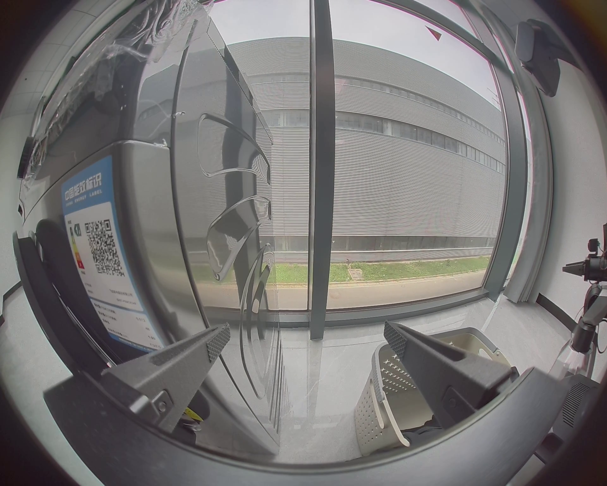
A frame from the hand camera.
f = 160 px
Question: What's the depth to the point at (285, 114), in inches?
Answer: 22.0 inches

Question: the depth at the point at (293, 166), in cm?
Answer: 62.7 centimeters

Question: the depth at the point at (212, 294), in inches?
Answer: 4.6 inches

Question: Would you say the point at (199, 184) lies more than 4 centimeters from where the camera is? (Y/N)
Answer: Y

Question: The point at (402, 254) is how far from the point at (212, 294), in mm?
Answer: 927 millimeters

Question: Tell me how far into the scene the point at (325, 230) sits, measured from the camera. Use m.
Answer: 0.582 meters

